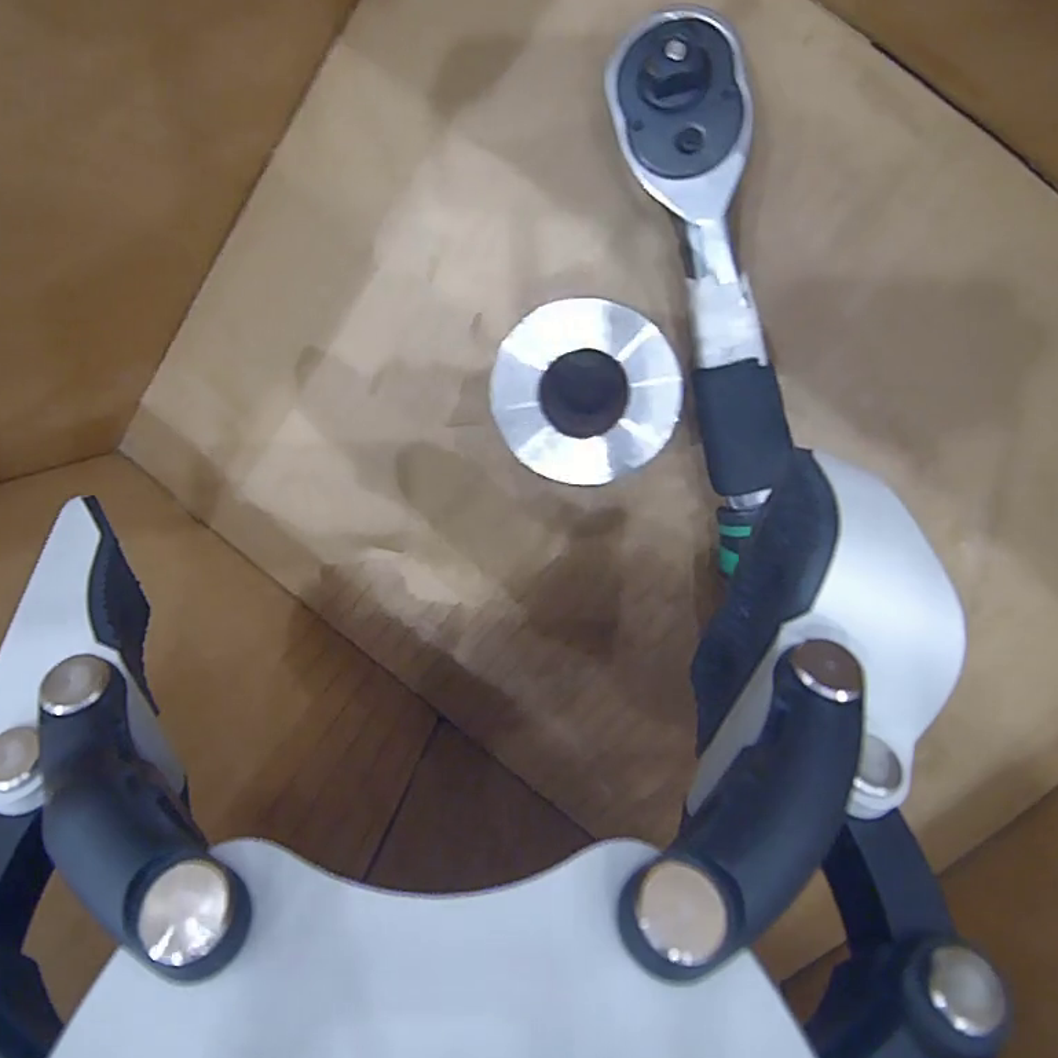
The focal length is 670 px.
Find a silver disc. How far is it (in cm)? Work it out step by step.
Pixel: (647, 346)
Edge pixels: (543, 306), (626, 472)
Size in the image = sqrt((626 - 543)^2 + (472 - 306)^2) = 186 px
Physical size ≈ 4.3 cm
Depth = focal length * physical size / size in the image = 670 * 4.3 / 186 = 15.5 cm
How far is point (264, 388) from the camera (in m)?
0.21
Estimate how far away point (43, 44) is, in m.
0.11
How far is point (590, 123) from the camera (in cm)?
16.8
